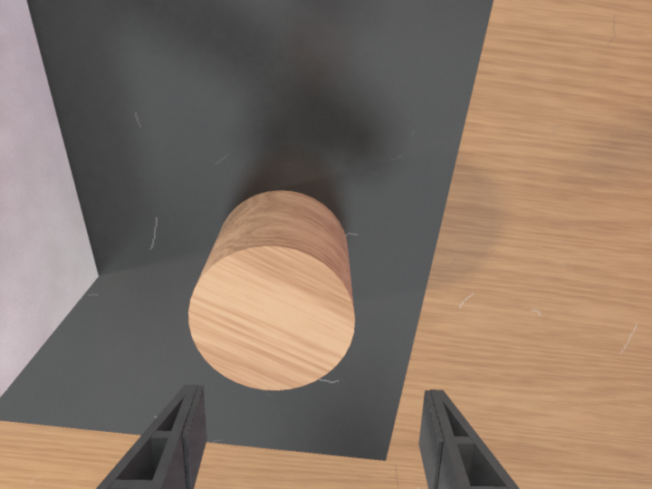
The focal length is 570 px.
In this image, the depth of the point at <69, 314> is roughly 10.1 inches.
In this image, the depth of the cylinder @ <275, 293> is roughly 7.4 inches.
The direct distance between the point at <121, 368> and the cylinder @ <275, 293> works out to 4.7 inches.
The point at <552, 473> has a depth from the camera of 11.6 inches.
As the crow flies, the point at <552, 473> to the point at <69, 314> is 9.8 inches.
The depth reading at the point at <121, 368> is 10.5 inches.
